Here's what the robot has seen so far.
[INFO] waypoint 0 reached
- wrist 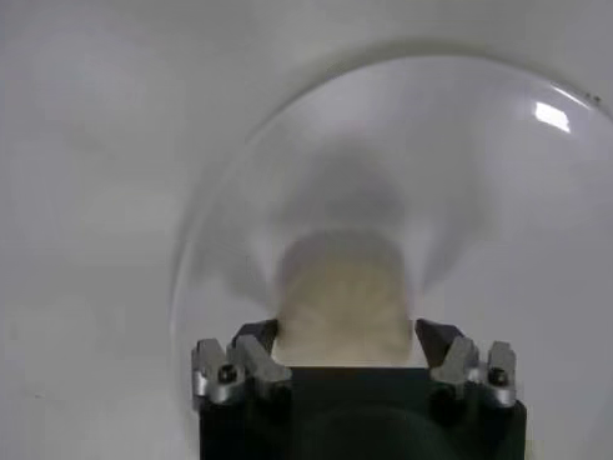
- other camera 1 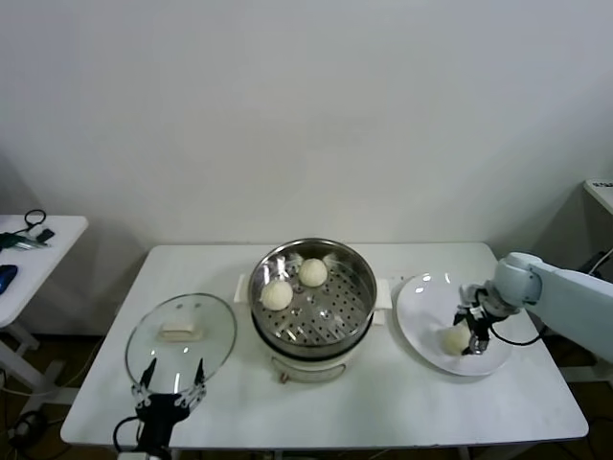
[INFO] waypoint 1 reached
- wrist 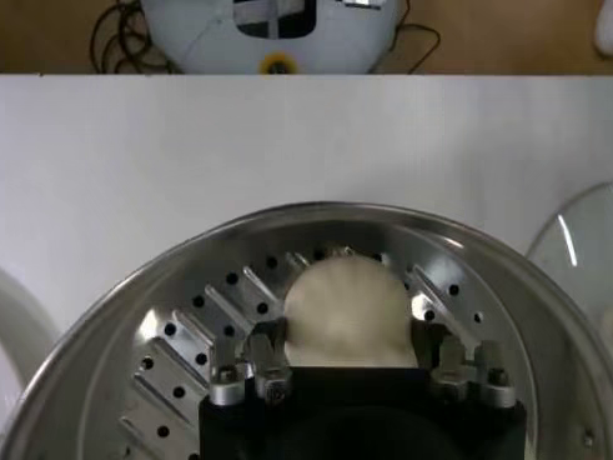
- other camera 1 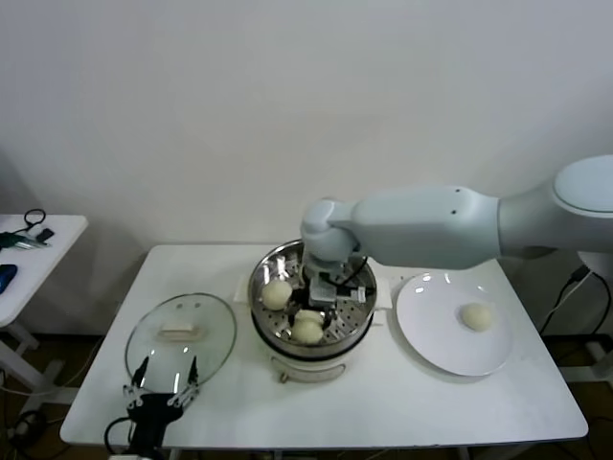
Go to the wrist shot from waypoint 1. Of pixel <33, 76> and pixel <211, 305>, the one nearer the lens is pixel <211, 305>.
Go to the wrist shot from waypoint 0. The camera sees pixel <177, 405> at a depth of 24.6 cm.
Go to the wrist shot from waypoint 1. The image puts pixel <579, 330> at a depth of 18.5 cm.
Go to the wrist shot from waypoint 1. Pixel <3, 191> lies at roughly 36.7 cm from the camera.
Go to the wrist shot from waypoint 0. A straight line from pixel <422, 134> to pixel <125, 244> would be 18.9 cm long.
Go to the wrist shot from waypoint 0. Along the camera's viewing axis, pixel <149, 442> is 24.8 cm out.
